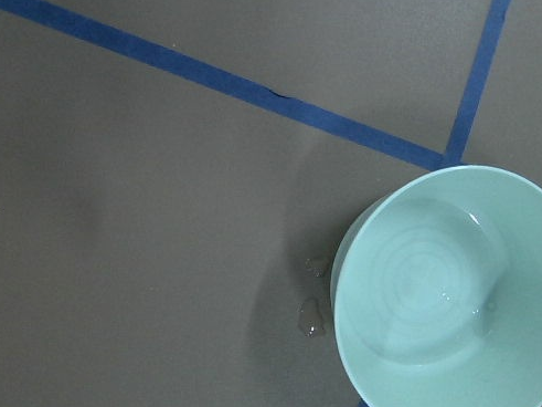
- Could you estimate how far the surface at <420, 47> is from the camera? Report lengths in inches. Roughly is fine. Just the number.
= 10
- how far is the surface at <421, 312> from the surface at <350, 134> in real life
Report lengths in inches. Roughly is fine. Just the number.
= 4
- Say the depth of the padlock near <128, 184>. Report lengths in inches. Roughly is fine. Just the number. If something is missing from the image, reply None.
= None
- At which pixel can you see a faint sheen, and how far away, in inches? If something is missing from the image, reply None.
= <452, 299>, 10 inches
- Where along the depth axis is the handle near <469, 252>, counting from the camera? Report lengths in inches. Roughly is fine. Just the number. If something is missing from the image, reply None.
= None
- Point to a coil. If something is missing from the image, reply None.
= None
